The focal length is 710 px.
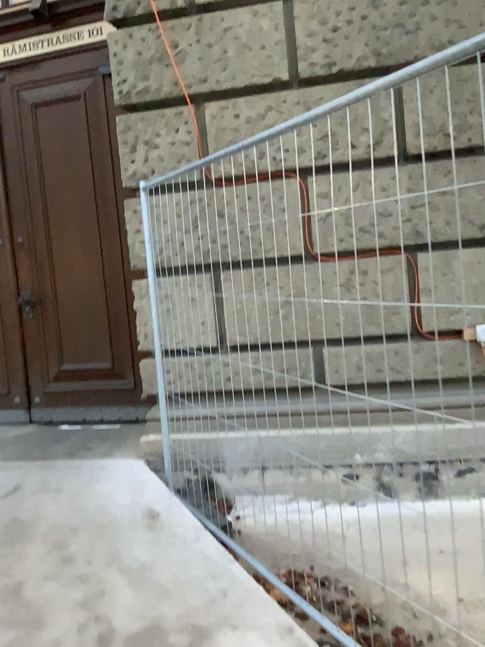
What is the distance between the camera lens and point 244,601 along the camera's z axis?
107 inches

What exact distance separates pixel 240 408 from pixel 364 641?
1065 millimetres

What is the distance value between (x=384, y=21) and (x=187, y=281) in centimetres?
190

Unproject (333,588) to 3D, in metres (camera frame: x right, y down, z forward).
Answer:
(0.38, 1.09, 3.00)

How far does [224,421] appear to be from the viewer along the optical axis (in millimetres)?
3365

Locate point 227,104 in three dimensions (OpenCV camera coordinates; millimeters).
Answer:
(-89, -1291, 4120)

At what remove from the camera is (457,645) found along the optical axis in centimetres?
209

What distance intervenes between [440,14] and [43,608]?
11.6ft

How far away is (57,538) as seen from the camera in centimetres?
340

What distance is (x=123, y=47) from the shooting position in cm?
422

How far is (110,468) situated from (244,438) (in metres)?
1.33

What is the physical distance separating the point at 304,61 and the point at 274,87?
23 centimetres

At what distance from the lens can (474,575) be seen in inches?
120

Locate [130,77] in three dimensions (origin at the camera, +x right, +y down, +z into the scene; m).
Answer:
(-0.68, -1.49, 4.22)

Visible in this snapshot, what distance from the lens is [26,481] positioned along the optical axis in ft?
13.8

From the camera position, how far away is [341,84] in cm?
399

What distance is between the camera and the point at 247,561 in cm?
310

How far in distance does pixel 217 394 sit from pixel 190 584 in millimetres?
891
